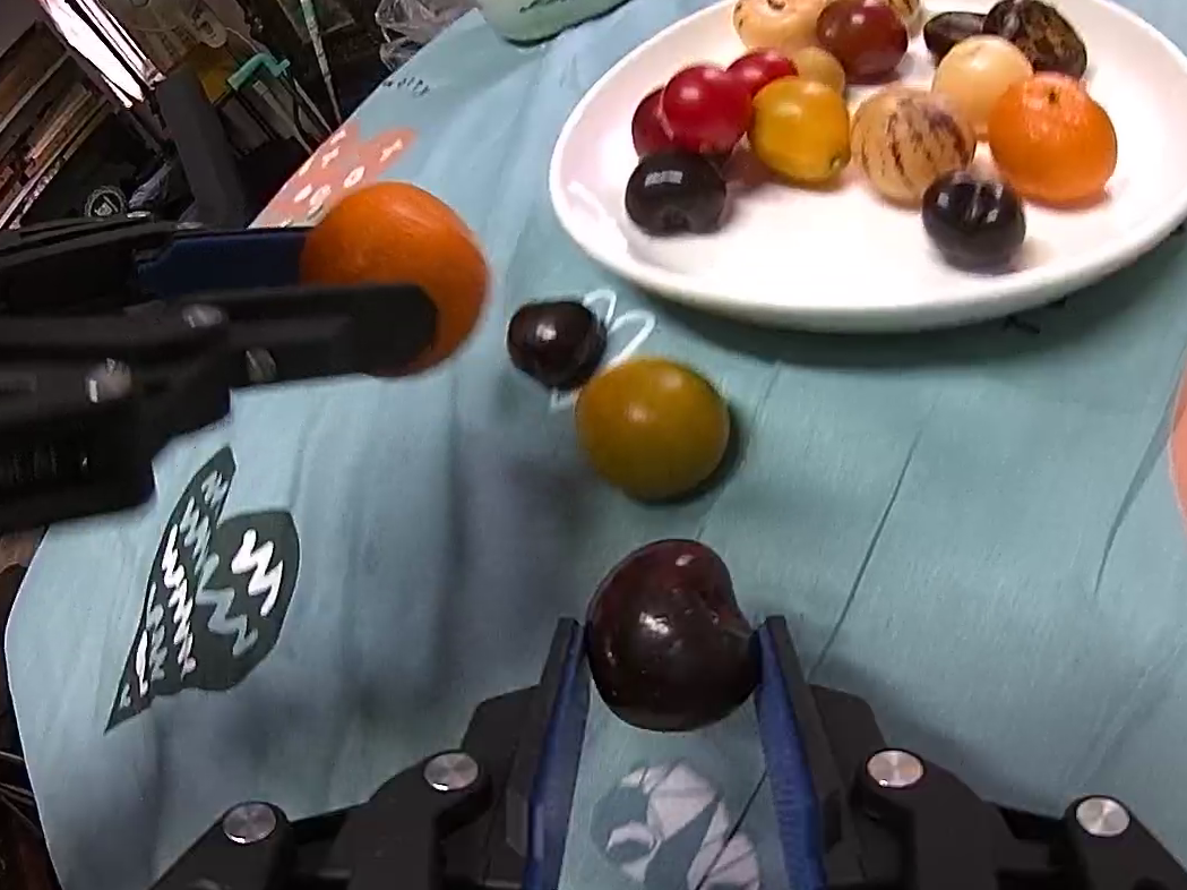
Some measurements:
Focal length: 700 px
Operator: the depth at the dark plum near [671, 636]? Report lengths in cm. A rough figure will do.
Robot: roughly 10 centimetres
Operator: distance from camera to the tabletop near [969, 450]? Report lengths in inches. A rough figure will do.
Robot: roughly 7 inches
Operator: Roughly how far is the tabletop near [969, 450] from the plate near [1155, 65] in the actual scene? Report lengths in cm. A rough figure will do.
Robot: roughly 18 centimetres
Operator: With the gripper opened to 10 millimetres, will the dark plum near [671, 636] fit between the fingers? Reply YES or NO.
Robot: NO
